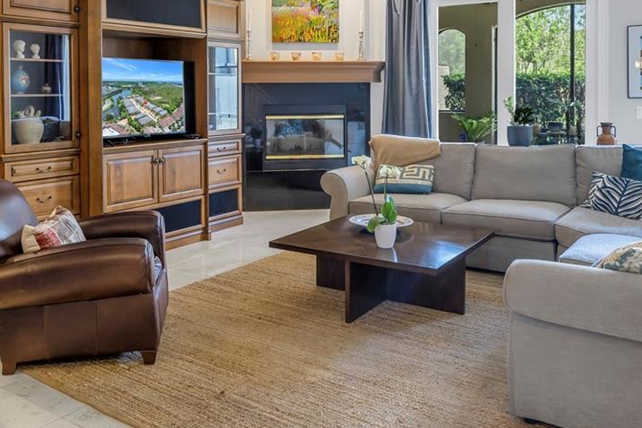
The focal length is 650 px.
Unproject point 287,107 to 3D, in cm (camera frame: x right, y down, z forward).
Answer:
(-37, -116, 675)

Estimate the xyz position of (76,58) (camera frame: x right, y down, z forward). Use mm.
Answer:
(-1813, -1152, 4557)

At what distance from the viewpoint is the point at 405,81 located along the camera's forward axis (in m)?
6.66

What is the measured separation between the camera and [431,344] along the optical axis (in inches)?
136

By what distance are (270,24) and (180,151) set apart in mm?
1996

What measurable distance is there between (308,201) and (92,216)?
285 centimetres

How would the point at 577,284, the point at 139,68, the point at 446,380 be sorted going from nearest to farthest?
the point at 577,284 < the point at 446,380 < the point at 139,68

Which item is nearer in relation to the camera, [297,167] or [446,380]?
[446,380]

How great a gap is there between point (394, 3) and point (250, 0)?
4.98ft

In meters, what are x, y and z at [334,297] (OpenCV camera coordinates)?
(0.07, 0.49, 4.14)

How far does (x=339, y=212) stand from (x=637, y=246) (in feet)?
8.88

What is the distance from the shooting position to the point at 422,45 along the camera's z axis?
6.52 metres

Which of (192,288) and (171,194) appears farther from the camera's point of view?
(171,194)

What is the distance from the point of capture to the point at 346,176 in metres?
5.08

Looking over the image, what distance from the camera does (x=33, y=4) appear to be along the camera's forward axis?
4163 mm

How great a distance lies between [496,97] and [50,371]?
4.91m

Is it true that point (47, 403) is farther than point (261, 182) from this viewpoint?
No

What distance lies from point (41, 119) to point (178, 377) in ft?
7.99

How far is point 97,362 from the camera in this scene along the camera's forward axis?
319 centimetres

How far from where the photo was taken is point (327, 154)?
6926mm

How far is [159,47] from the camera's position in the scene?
5.52 meters

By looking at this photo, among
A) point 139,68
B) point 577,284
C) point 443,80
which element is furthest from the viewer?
point 443,80

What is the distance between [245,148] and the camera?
671 cm
